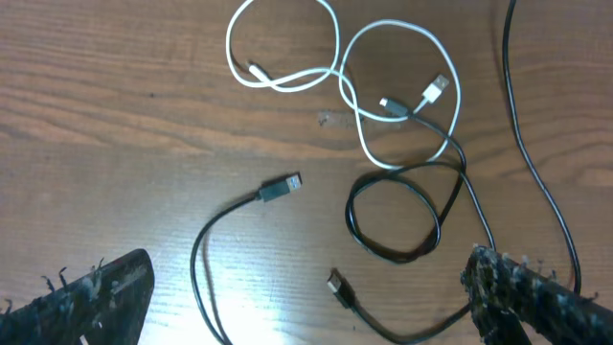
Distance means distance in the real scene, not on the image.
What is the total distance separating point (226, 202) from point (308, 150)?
0.09m

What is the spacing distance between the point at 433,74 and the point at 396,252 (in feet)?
0.59

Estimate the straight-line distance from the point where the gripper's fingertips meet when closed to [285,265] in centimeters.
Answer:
21.7

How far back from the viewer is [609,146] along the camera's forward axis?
30.8 centimetres

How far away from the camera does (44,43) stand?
299mm

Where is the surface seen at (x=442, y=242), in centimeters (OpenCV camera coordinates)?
(13.6, 7.1, 30.5)

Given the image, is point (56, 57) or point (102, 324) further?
point (56, 57)

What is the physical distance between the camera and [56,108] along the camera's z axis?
30.0 cm

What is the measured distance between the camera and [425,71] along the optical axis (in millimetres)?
305

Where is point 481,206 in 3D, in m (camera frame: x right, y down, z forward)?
(0.176, 0.035, 0.306)

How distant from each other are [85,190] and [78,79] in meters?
0.11

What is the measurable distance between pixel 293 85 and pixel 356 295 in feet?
0.70

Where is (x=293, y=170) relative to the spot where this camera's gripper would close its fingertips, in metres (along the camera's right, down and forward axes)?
(-0.009, -0.036, 0.208)

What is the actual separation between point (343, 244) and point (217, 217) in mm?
124

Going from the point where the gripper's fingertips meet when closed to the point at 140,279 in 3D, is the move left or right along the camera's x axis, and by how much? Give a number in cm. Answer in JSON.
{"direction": "left", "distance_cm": 4.8}

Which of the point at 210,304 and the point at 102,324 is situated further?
the point at 210,304

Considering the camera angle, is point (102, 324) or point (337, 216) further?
point (337, 216)

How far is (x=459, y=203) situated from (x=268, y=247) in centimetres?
19.2

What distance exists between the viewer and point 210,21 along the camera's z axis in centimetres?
30.1

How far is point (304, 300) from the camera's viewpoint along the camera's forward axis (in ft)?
0.99

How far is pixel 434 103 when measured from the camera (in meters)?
0.30

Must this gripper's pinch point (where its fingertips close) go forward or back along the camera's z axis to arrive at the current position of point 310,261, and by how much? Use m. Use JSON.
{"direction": "forward", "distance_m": 0.209}

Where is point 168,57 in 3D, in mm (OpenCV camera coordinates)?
(-132, -110, 301)

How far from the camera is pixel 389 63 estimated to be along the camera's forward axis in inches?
11.96

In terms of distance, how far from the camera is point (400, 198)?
30.4cm
